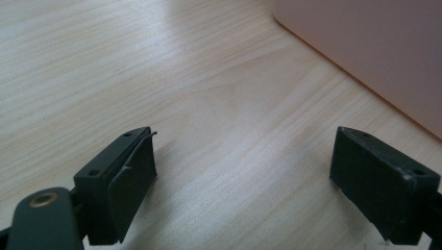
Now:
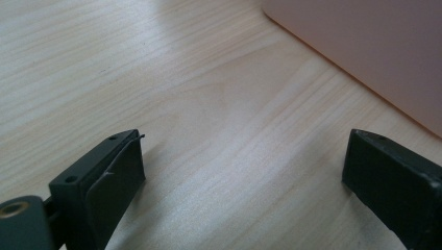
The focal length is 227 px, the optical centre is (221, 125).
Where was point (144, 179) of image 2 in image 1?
[155, 175]
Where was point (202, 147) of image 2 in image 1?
[212, 146]
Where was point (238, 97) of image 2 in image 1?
[247, 99]
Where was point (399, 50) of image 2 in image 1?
[408, 57]
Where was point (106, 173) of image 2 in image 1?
[125, 167]
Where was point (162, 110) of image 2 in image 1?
[173, 110]
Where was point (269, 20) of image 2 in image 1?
[279, 25]
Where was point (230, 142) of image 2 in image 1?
[240, 142]
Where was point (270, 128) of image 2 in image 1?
[279, 130]
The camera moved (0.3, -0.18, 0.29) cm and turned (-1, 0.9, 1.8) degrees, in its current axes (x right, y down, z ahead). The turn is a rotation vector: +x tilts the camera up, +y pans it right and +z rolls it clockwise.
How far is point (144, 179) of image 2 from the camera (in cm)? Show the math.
In image 1: (155, 175)
Lens distortion: small
Without the rotation = (155, 175) rotated by (1, -0.9, -1.8) degrees = (153, 173)
Disparity in x = 153 - 144 = 9 px, too small to triangulate
Depth by eye ≈ 9.7 cm
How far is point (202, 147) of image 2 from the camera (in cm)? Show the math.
In image 1: (212, 146)
Lens distortion: small
Without the rotation = (212, 146) rotated by (1, -0.9, -1.8) degrees = (209, 142)
Disparity in x = 209 - 202 = 7 px, too small to triangulate
Depth by eye ≈ 10.6 cm
